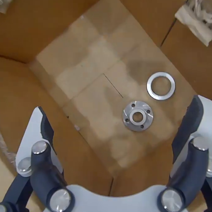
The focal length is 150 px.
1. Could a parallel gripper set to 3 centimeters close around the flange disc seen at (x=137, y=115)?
No
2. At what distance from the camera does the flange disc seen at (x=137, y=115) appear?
The flange disc seen at (x=137, y=115) lies at roughly 28.2 centimeters from the camera.
